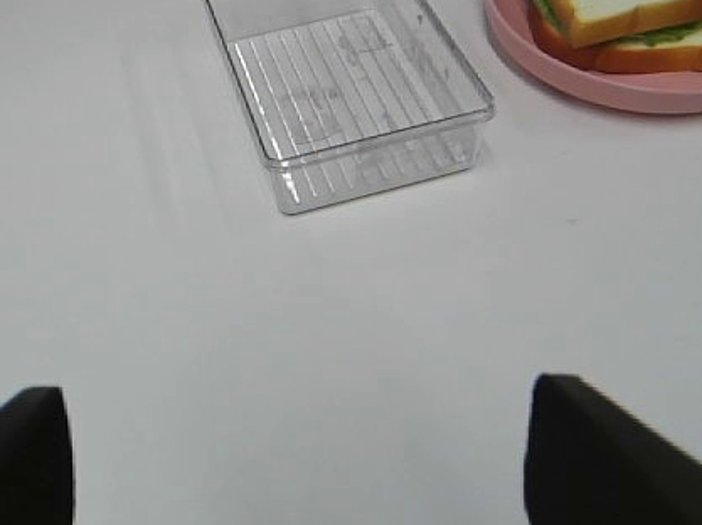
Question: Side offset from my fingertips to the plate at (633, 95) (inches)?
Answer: Should be 8.2 in to the right.

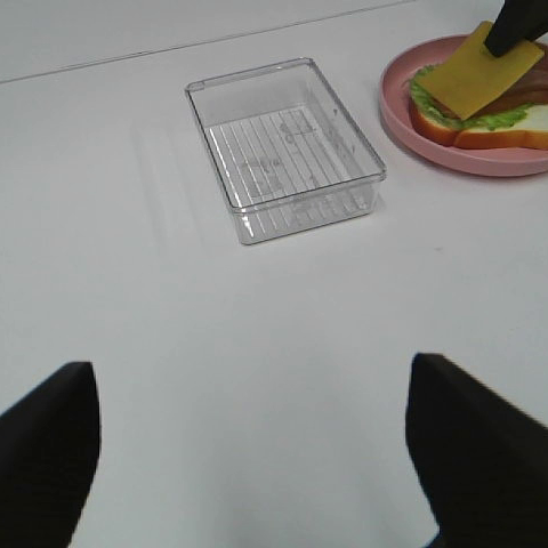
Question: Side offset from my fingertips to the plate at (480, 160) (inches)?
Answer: Should be 8.1 in to the right.

